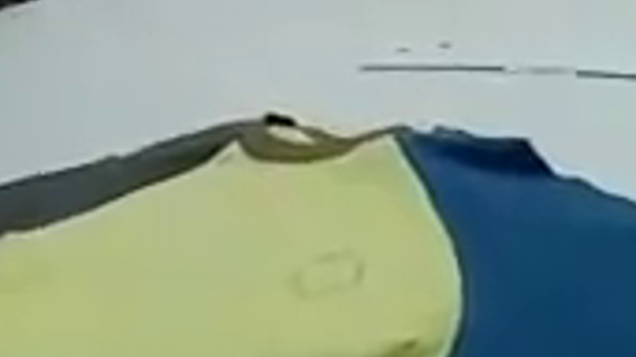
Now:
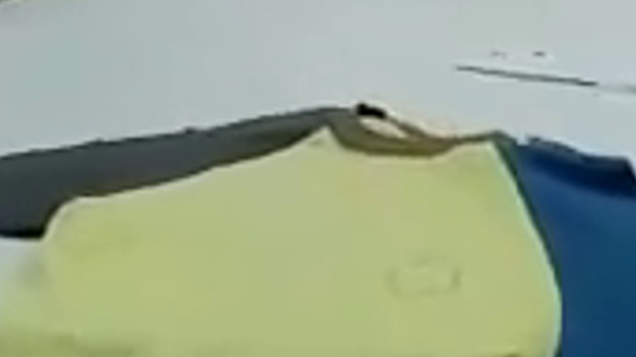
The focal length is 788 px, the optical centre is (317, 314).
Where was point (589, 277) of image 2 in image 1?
[491, 257]
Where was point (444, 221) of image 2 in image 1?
[348, 218]
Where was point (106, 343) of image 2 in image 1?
out of view
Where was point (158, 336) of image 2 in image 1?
out of view
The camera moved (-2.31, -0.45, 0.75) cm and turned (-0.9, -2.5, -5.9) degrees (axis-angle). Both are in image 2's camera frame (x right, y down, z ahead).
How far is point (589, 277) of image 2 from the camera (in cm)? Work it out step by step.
Same point in image 1: (491, 257)
Lens distortion: too large to triangulate
Estimated depth ≈ 29.8 cm
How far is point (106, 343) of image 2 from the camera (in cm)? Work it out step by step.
Same point in image 1: out of view, so can't triangulate
Estimated depth ≈ 30.6 cm
